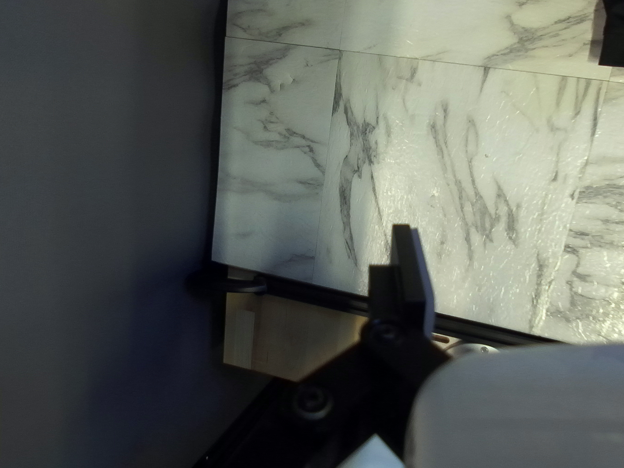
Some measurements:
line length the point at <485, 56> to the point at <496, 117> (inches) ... 2.7
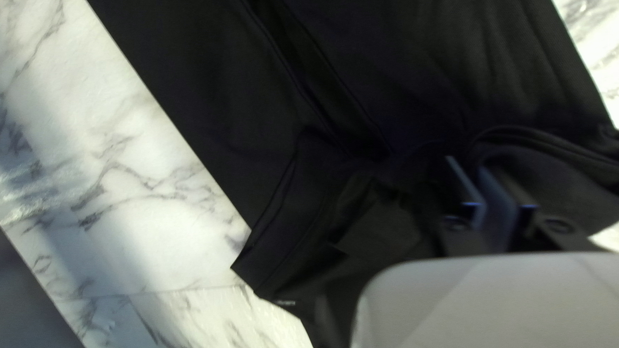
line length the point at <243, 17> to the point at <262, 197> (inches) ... 5.1
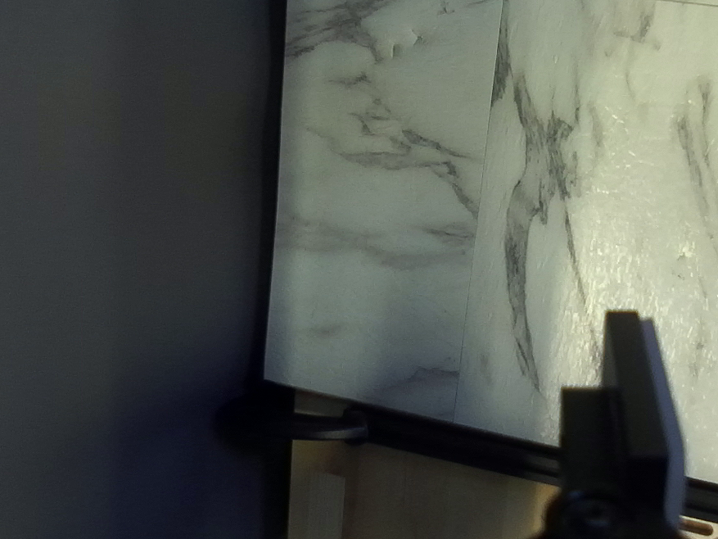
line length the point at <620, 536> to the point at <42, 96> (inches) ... 19.2
